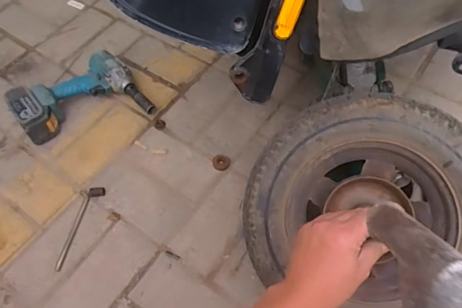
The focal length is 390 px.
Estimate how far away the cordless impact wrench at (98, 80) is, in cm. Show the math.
Opposite edges: (22, 128), (134, 80)
Real span across the line of sight ≈ 25.0 cm
Span in pixels = sqrt((134 - 22)^2 + (128 - 80)^2) = 122 px
Depth = focal length * real span / span in pixels = 390 * 25.0 / 122 = 79.9 cm
